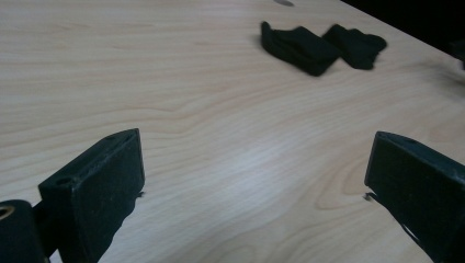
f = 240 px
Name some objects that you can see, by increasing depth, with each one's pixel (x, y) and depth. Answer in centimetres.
- black cloth: [299, 46], 28.2 cm
- black cloth: [359, 49], 34.0 cm

